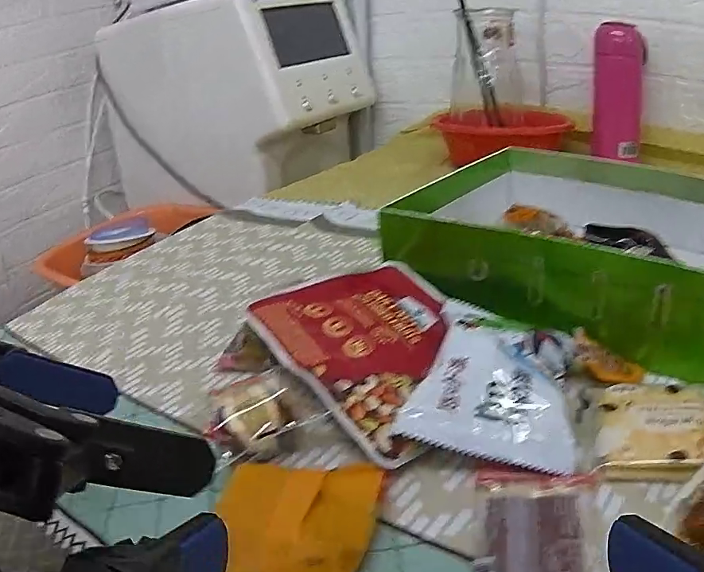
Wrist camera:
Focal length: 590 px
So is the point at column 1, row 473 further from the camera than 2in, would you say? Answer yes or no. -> yes
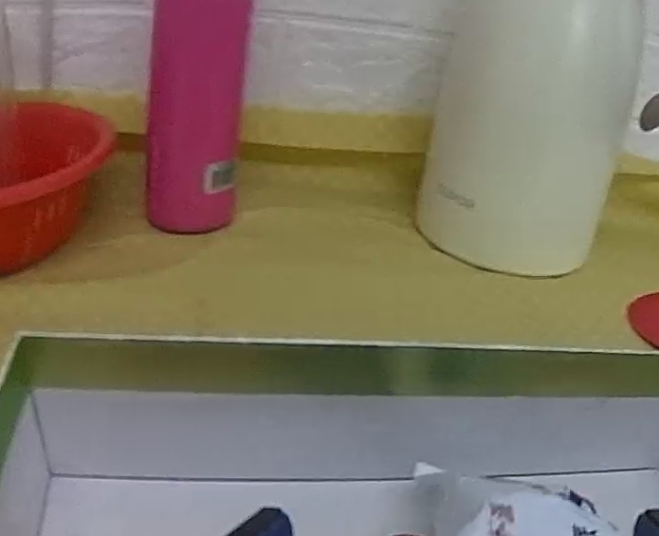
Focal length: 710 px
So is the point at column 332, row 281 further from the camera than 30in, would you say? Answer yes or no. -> no
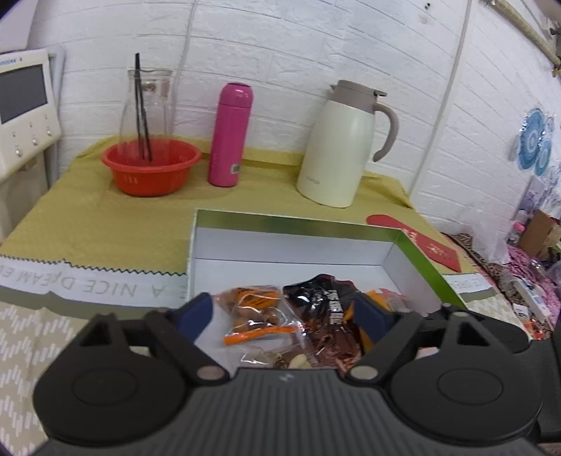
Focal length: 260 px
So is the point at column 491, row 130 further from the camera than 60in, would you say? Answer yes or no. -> no
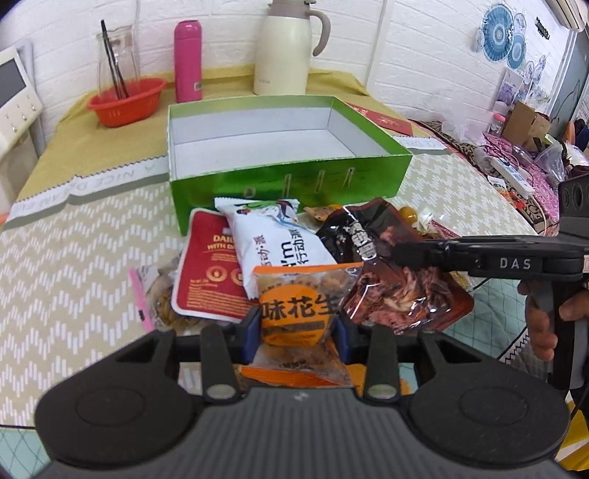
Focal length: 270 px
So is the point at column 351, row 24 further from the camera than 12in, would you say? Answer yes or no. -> yes
